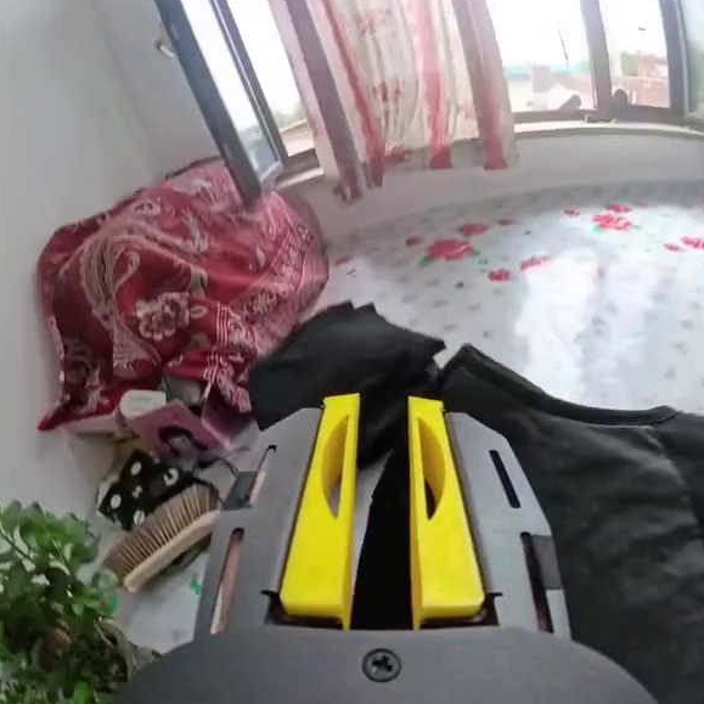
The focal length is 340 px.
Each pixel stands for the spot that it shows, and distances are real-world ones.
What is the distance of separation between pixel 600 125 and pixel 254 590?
2.22 metres

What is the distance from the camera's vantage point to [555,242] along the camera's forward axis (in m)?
1.24

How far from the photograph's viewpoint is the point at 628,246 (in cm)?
107.5

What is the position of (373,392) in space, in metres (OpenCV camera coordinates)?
(0.043, 0.078, 0.672)

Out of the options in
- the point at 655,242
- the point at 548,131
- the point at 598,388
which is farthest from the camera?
the point at 548,131

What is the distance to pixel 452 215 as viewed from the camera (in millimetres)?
1710

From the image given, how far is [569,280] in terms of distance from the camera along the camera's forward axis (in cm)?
102.7

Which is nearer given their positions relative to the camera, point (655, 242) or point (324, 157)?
point (655, 242)

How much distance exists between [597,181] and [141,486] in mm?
2457

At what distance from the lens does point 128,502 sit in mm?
797

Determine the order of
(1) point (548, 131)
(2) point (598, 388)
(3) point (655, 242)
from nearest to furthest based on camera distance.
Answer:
(2) point (598, 388)
(3) point (655, 242)
(1) point (548, 131)

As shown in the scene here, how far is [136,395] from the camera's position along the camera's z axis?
34.34 inches

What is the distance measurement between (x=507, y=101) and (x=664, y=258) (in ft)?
3.21

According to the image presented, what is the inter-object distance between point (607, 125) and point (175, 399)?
2311 millimetres

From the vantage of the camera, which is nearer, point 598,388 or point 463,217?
point 598,388

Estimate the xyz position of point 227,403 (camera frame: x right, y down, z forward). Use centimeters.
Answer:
(-34.9, 13.4, 91.9)

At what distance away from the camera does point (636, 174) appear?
1.39 m

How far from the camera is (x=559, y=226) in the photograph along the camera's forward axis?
1334 mm

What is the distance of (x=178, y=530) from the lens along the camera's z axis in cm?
68.0

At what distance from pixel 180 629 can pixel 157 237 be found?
105.2 centimetres

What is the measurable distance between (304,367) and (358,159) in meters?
1.32

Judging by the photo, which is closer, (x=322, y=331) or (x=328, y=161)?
(x=322, y=331)

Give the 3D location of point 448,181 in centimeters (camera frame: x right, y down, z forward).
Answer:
(47.9, -90.6, 164.8)
